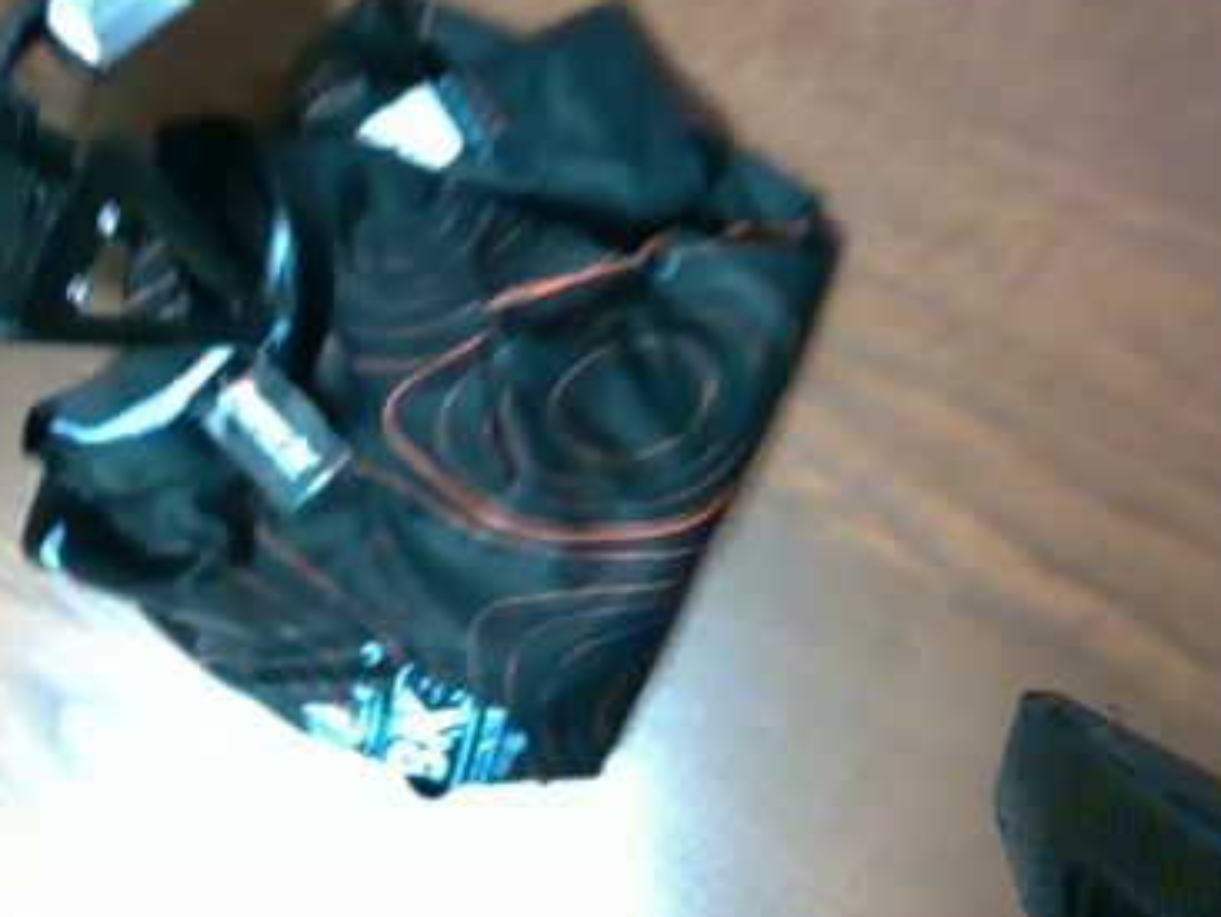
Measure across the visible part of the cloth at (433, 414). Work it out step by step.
True span ≈ 24.8 cm
Edges: (251, 693), (660, 68)
Apparent span = √((660 − 251)² + (693 − 68)²) = 747 px
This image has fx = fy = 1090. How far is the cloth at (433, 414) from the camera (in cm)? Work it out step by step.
Distance from the camera = focal length × true span / apparent span = 1090 × 24.8 / 747 = 36.2 cm
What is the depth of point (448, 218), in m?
0.352
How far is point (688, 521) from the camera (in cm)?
33.4
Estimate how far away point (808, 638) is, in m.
0.349
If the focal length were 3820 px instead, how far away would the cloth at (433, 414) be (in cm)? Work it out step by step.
Distance from the camera = focal length × true span / apparent span = 3820 × 24.8 / 747 = 126.8 cm
